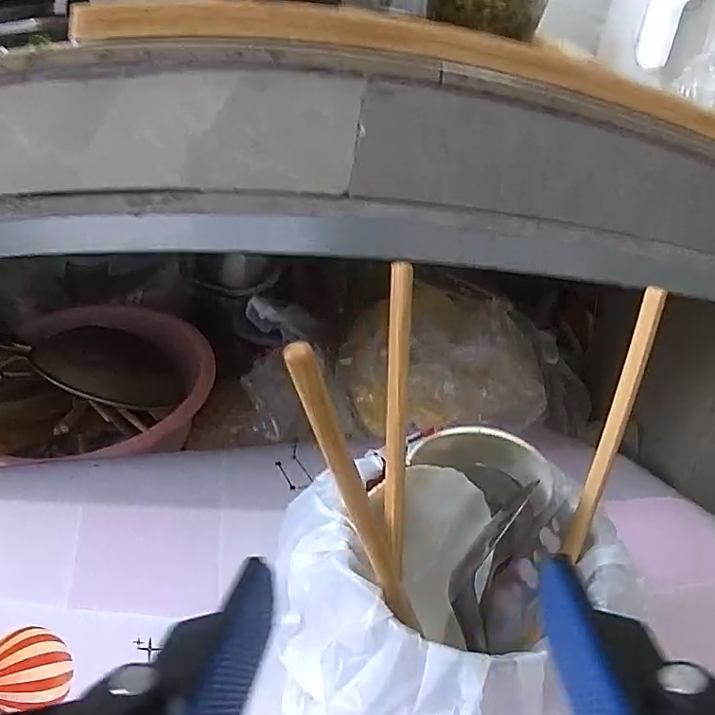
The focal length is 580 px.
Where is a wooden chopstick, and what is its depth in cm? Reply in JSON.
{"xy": [397, 355], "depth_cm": 19.1}
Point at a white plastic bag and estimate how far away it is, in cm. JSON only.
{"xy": [418, 714], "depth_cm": 16.4}
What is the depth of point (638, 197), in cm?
27.4
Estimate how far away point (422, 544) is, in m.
0.208
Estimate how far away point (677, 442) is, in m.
0.549
